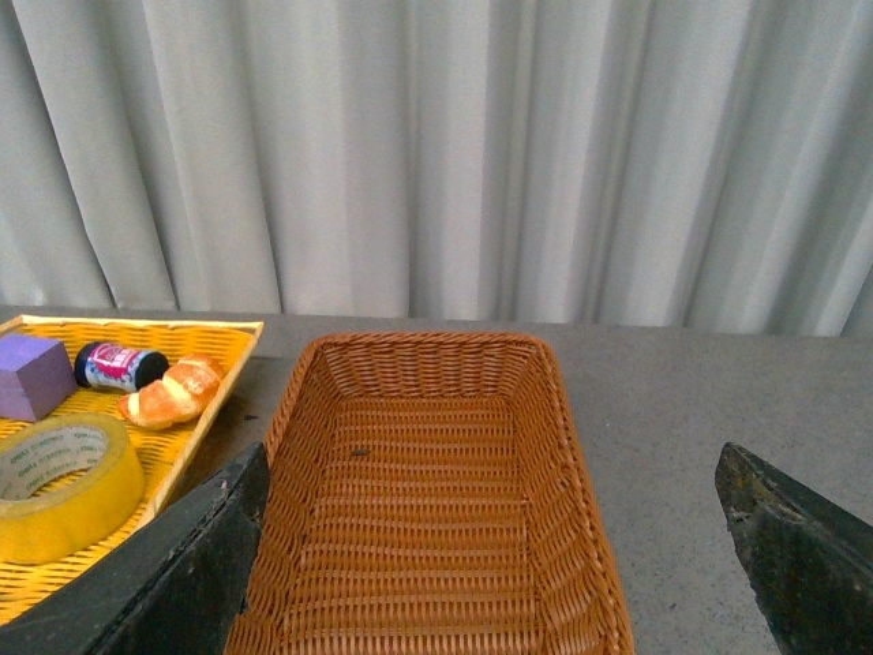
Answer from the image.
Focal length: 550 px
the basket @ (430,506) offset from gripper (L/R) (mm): 14 to the left
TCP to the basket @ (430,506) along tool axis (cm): 22.9
